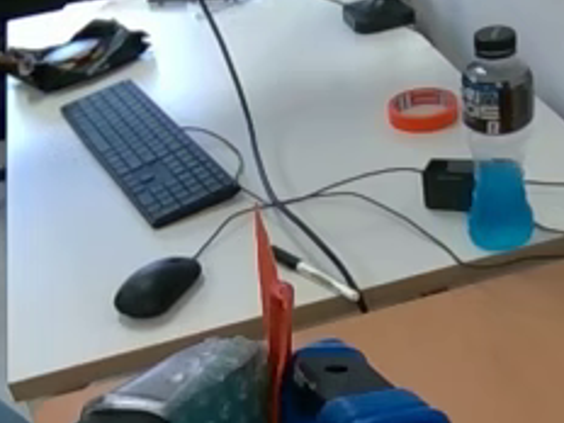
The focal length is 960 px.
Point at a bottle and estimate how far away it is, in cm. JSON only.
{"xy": [497, 81], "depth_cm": 87.1}
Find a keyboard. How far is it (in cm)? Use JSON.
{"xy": [147, 154], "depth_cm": 121.4}
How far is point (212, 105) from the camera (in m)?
1.334
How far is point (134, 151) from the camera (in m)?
1.225
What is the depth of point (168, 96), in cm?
137.3
